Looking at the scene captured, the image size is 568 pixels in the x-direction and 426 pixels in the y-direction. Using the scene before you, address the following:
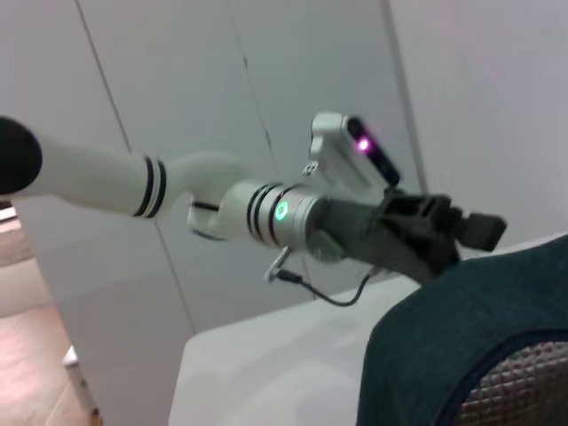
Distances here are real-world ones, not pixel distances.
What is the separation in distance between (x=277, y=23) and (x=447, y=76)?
49.4cm

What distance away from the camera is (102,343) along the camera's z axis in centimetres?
159.9

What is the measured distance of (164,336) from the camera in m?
1.581

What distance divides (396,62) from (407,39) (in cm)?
11.8

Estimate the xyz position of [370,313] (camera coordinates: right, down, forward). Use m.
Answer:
(0.104, 0.127, 0.693)

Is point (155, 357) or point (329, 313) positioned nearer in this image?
point (329, 313)

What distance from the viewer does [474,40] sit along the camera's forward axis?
2.900ft

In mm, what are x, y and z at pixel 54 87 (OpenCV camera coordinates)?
(-606, -329, 1396)

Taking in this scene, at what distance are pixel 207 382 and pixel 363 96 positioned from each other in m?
0.944

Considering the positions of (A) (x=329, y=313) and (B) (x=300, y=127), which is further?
(B) (x=300, y=127)

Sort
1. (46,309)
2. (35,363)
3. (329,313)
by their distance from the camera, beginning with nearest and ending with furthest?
(329,313) → (35,363) → (46,309)

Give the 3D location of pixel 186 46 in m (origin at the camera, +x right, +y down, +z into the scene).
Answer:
(-0.262, -0.428, 1.371)

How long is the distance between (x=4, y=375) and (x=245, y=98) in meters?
2.153

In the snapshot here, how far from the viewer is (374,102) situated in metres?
1.383

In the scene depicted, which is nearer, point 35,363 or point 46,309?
point 35,363

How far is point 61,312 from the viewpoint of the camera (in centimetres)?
157.1

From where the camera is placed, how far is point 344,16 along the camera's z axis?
1.332m

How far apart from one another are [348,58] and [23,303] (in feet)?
10.515

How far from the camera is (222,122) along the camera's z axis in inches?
55.82

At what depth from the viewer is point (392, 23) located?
1.324m

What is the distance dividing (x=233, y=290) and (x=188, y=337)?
20.2 centimetres

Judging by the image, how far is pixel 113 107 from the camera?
4.638 ft

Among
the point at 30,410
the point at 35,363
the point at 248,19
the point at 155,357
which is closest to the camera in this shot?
the point at 248,19
